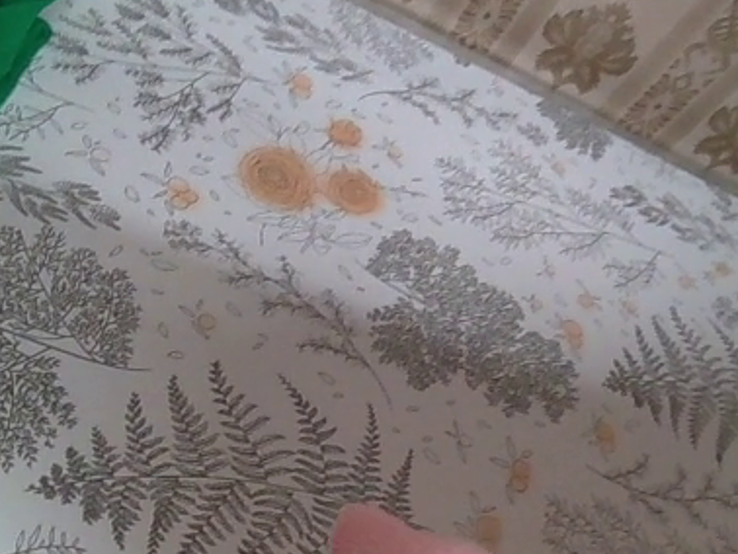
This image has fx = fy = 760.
> Distance from camera: which is greater, the spot at <163, 143> or the spot at <498, 6>?
the spot at <498, 6>
> How far is the spot at <686, 32> from where the picture was taken?
50.9 centimetres
> From the camera, how far is the spot at <327, 166>?
40.7 centimetres
> Roughly how far is the spot at <602, 67> from the spot at <686, 32> in the actual scene?
5.6 centimetres
